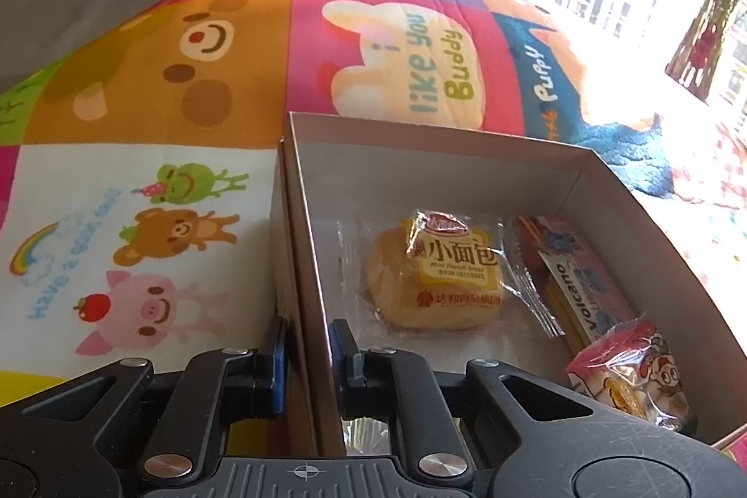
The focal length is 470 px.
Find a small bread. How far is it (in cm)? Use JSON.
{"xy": [415, 300], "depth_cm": 20.0}
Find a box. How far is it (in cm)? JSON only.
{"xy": [339, 168], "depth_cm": 24.0}
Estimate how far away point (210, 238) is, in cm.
24.6
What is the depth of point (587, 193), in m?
0.254
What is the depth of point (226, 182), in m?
0.294
